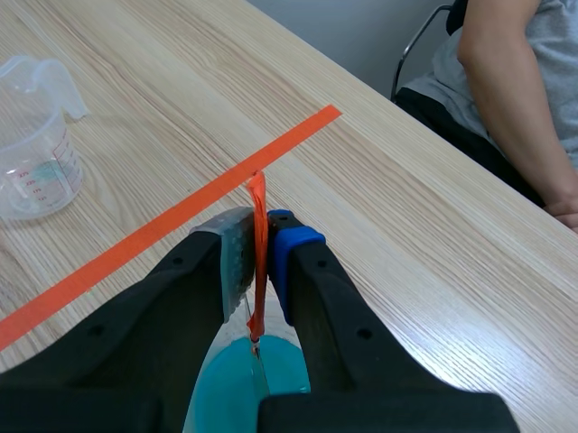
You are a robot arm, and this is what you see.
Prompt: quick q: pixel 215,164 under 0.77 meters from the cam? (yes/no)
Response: Yes

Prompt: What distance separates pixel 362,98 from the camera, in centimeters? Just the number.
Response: 42.4

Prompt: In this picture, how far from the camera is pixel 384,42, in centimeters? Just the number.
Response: 87.8

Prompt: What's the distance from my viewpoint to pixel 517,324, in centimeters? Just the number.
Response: 30.1

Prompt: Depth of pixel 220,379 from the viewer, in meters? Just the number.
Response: 0.230

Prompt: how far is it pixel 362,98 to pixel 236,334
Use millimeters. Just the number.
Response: 307

